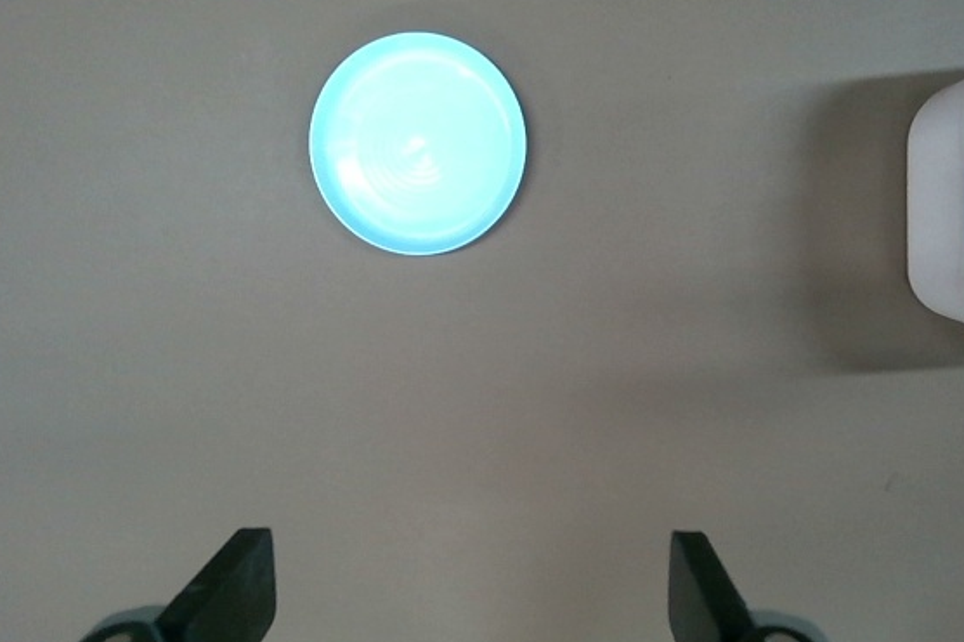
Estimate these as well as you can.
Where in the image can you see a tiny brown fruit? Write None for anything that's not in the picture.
None
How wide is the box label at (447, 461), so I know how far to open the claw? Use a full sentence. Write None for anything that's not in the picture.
None
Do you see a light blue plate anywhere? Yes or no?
Yes
